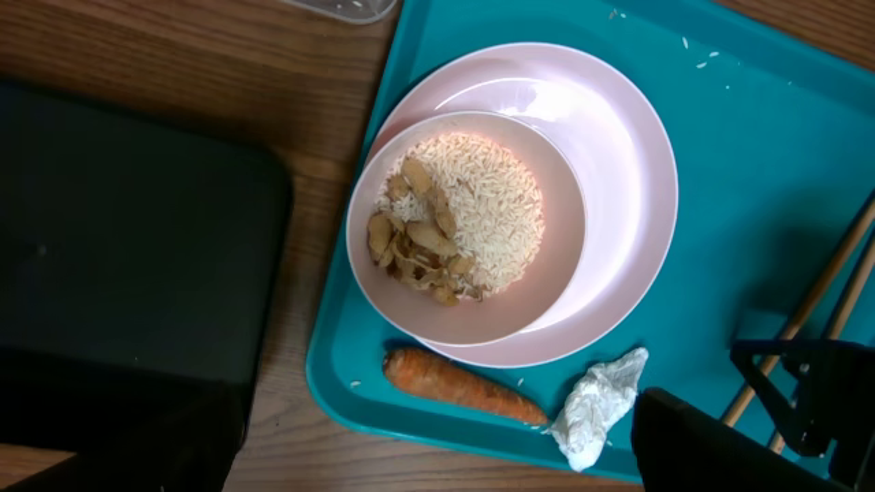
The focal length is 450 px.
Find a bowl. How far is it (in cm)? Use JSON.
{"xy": [472, 323], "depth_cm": 24.8}
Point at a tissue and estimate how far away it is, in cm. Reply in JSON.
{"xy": [599, 401], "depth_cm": 29.5}
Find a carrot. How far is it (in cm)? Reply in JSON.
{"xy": [420, 373], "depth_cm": 26.4}
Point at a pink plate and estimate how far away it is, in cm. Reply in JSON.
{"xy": [539, 82], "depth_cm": 24.6}
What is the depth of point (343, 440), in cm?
30.2
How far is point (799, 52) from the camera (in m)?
0.256
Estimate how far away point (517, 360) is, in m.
0.278
